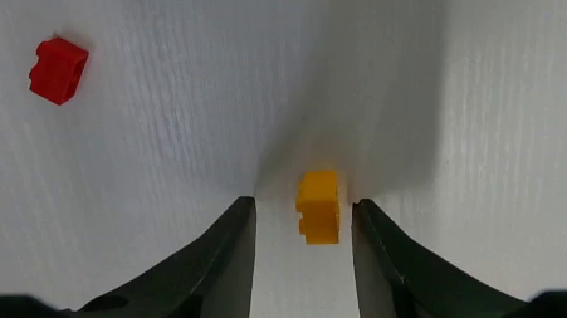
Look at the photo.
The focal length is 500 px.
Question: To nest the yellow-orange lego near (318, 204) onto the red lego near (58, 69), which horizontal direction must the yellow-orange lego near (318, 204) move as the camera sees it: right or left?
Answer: left

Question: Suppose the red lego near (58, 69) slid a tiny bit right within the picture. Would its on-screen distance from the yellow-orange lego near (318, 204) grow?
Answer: no

